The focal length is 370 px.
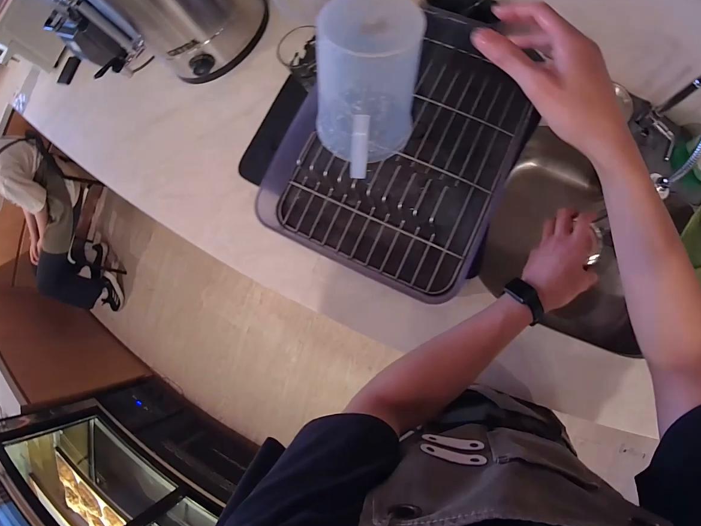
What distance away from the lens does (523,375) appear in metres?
0.53

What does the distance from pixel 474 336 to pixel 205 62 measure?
0.69 meters

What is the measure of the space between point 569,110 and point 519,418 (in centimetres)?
40.8

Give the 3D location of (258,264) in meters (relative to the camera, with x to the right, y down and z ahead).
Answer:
(-0.165, 0.004, 0.645)

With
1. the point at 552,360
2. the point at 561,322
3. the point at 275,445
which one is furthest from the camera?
the point at 561,322

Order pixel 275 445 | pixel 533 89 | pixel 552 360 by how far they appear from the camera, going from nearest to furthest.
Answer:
pixel 533 89 < pixel 275 445 < pixel 552 360

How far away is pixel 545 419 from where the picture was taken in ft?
1.46

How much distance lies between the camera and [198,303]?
1686mm

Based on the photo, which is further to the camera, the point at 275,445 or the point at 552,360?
the point at 552,360

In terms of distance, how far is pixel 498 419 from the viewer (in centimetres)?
44.6

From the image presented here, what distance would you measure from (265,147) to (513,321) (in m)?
0.51

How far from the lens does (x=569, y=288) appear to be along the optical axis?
40.5 cm

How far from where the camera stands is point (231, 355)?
1.60 metres

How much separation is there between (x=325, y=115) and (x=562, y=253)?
1.227 ft

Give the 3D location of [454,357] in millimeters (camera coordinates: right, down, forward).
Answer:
(115, 109, 399)

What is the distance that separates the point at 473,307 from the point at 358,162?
0.963ft

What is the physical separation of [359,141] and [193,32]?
0.47 metres

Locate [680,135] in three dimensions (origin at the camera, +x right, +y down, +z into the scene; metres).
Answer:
(0.626, -0.243, 0.467)

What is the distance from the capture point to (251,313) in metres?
1.59

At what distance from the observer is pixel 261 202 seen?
0.54 m

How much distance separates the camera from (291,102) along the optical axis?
632mm

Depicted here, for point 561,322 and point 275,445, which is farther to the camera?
point 561,322
